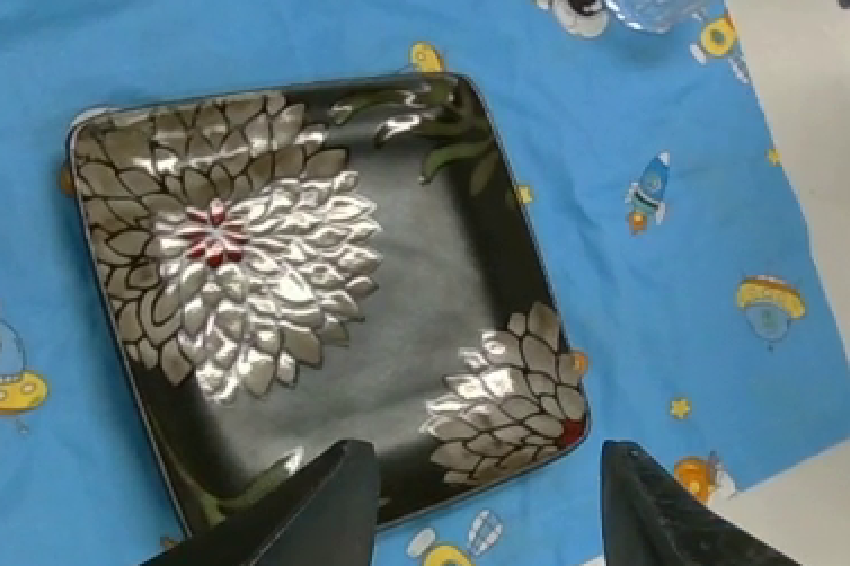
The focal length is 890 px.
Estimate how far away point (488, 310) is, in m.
0.42
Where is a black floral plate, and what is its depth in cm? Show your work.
Position in the image: (319, 267)
Edges: (264, 92), (406, 515)
Span in pixels = √((406 − 264)² + (515 − 92)²) = 446 px
Real span ≈ 19.3 cm
Depth = focal length × real span ÷ span in pixels = 890 × 19.3 ÷ 446 = 38.5 cm
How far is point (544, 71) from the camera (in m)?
0.48
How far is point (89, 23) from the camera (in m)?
0.37
